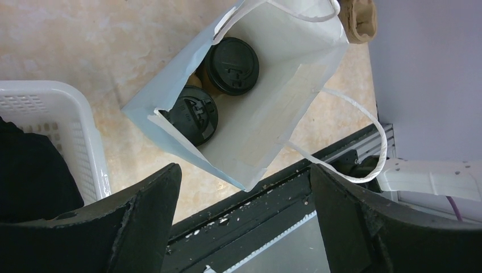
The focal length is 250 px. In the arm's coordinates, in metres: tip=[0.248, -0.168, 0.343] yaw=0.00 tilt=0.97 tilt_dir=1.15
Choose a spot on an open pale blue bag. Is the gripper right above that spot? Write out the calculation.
Open pale blue bag: at (284, 85)
Where the gripper would land: (196, 156)
Gap right in the picture ≈ 0.129 m
Gap up in the picture ≈ 0.081 m
Picture right, in the arm's axes = (cos(yaw), sin(yaw)) = (cos(0.00), sin(0.00)) = (1.000, 0.000)
Picture up, in the arm's axes = (-sin(yaw), cos(yaw)) = (0.000, 1.000)
Move = gap right · picture right + gap up · picture up = 0.129 · (1.000, 0.000) + 0.081 · (0.000, 1.000) = (0.129, 0.081) m
Goal = tip + move = (0.248, -0.168) + (0.129, 0.081) = (0.377, -0.087) m
Length of the move = √(0.129² + 0.081²) = 0.152 m
Lined up (within 0.02 m)? 0.152 ≥ 0.02, so no
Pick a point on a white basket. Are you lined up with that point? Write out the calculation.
White basket: at (51, 114)
Where the gripper would land: (196, 156)
Gap right in the picture ≈ -0.134 m
Gap up in the picture ≈ 0.047 m
Picture right, in the arm's axes = (cos(yaw), sin(yaw)) = (cos(0.00), sin(0.00)) = (1.000, 0.000)
Picture up, in the arm's axes = (-sin(yaw), cos(yaw)) = (0.000, 1.000)
Move = gap right · picture right + gap up · picture up = -0.134 · (1.000, 0.000) + 0.047 · (0.000, 1.000) = (-0.134, 0.047) m
Goal = tip + move = (0.248, -0.168) + (-0.134, 0.047) = (0.114, -0.121) m
Length of the move = √((-0.134)² + 0.047²) = 0.142 m
Lined up (within 0.02 m)? 0.142 ≥ 0.02, so no
